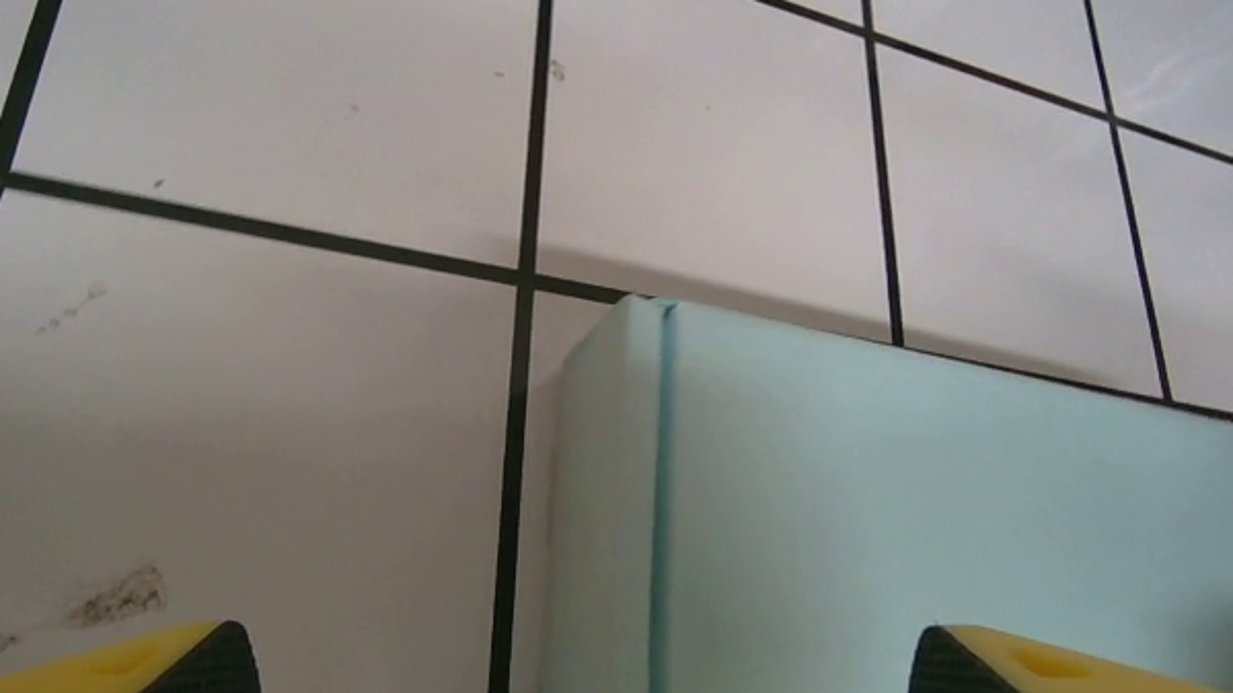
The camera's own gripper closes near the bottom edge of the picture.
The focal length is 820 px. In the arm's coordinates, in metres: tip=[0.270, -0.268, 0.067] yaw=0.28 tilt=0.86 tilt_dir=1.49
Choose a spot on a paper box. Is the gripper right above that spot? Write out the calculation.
Paper box: at (884, 568)
Spot straight below the gripper: (452, 656)
Gap right in the picture ≈ 0.063 m
Gap up in the picture ≈ 0.014 m
Picture right, in the arm's axes = (cos(yaw), sin(yaw)) = (cos(0.28), sin(0.28)) = (0.961, 0.276)
Picture up, in the arm's axes = (-sin(yaw), cos(yaw)) = (-0.276, 0.961)
Move = gap right * picture right + gap up * picture up = 0.063 * (0.961, 0.276) + 0.014 * (-0.276, 0.961) = (0.057, 0.031) m
Target = tip + move = (0.270, -0.268) + (0.057, 0.031) = (0.327, -0.237) m
Distance to move = sqrt(0.057^2 + 0.031^2) = 0.065 m
Lined up (within 0.02 m)? 0.065 >= 0.02, so no
